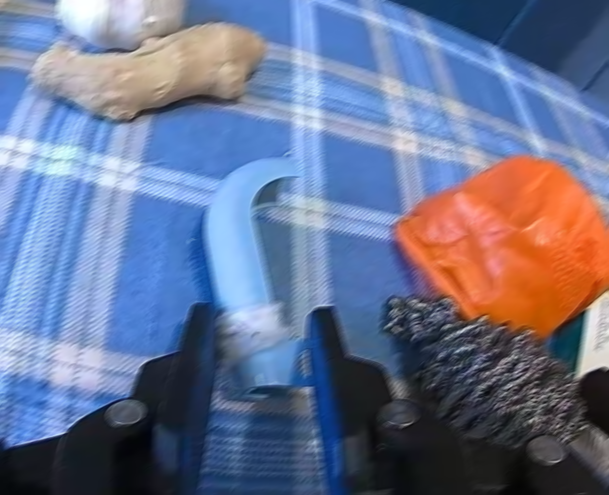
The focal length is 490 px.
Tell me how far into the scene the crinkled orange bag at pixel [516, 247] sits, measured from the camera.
~15.7 centimeters
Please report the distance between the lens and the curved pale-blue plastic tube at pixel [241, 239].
~13.1 centimeters
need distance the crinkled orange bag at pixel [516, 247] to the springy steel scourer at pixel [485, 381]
~5.1 centimeters
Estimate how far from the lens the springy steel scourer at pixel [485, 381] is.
~13.0 centimeters
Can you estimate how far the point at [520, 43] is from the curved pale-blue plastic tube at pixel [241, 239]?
~72.6 centimeters
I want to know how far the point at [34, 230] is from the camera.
~13.0 centimeters
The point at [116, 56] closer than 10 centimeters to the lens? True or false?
false
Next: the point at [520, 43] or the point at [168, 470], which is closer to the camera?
the point at [168, 470]
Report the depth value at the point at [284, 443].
~12.9 centimeters
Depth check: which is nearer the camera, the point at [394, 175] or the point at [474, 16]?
the point at [394, 175]
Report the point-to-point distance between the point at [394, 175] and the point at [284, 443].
~11.8 centimeters
